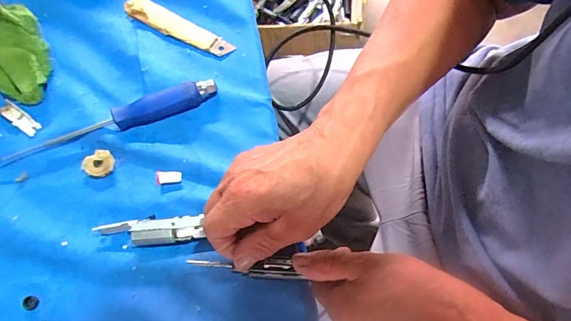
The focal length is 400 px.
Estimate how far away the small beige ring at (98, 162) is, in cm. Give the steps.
Endpoints: (81, 164), (115, 164)
Actual span ≈ 2.9 cm
Span in pixels = 115 − 81 = 34 px
Distance = focal length × actual span / span in pixels = 400 × 2.9 / 34 = 34.1 cm
